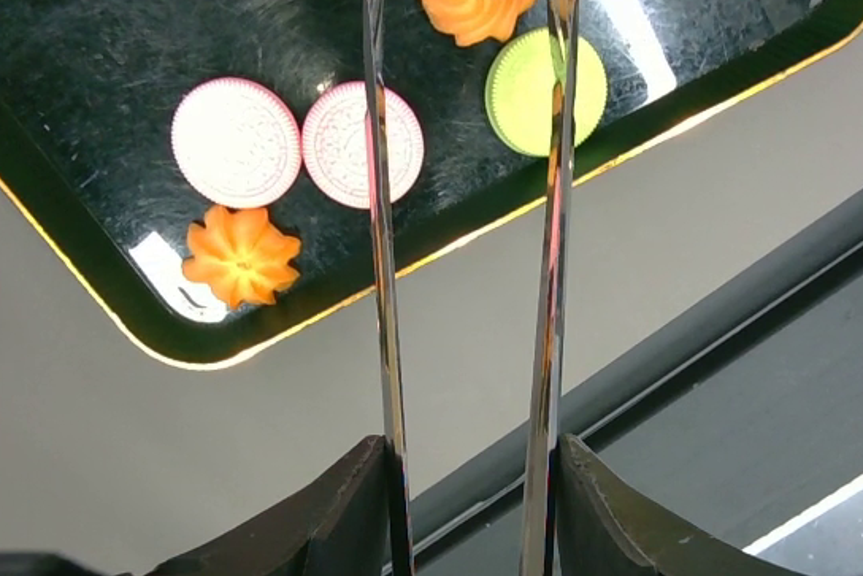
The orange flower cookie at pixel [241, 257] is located 5.6in from the end effector's fingertips.
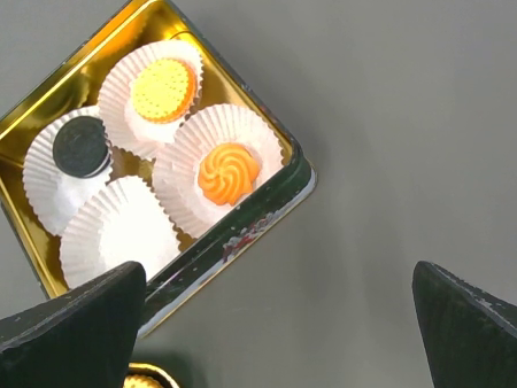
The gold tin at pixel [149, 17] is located 9.7in from the end effector's fingertips.
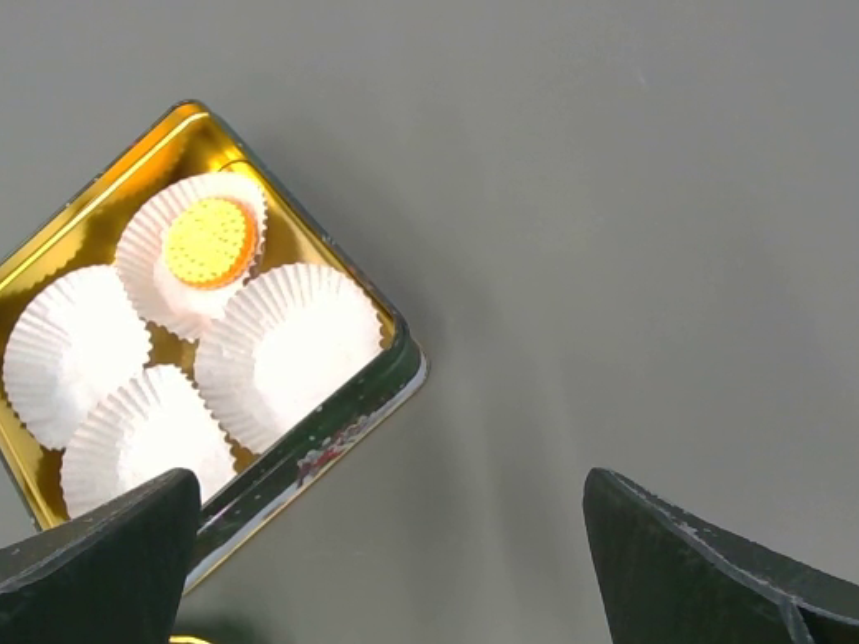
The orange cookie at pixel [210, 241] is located 8.7in from the end effector's fingertips.
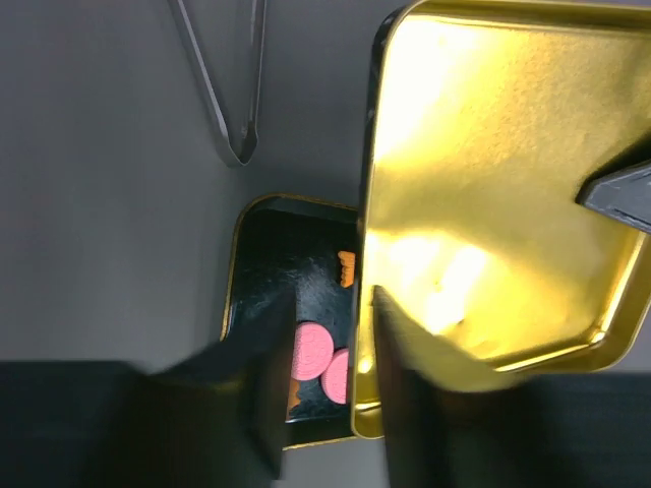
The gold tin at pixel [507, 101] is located 3.8in from the end effector's fingertips.
